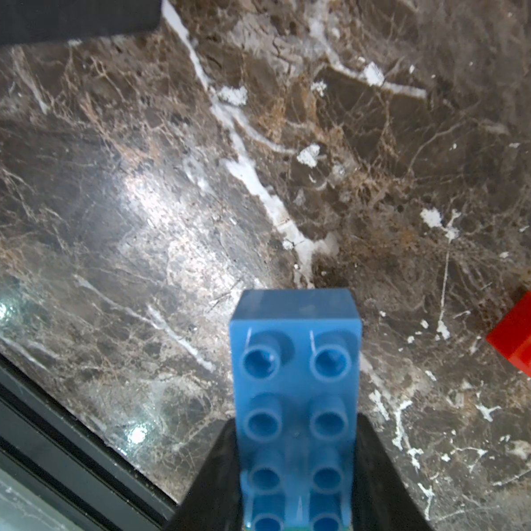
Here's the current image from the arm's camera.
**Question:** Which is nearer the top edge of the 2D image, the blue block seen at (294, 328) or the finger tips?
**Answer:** the blue block seen at (294, 328)

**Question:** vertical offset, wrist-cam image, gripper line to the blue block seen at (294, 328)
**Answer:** up by 4.3 centimetres

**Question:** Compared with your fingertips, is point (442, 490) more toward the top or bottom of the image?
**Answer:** bottom

